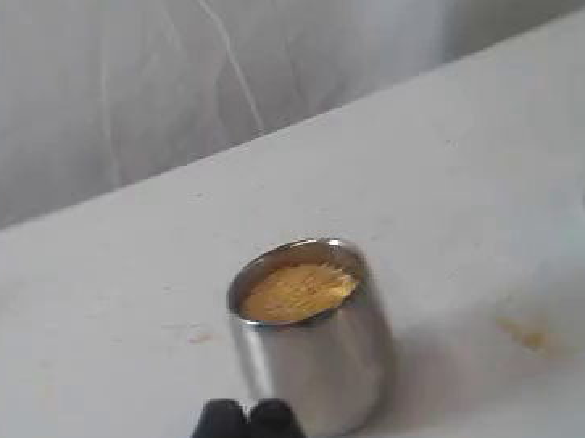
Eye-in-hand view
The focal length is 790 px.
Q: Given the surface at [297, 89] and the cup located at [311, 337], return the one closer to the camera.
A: It looks like the cup located at [311, 337] is nearer.
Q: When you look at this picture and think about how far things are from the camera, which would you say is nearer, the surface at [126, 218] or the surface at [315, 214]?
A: The surface at [315, 214].
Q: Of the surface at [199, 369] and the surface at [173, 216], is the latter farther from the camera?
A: yep
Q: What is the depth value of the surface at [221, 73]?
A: It's roughly 766 millimeters from the lens.
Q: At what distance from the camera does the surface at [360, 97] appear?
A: About 774 millimeters.
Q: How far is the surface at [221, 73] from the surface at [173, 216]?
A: Just about 182 millimeters.
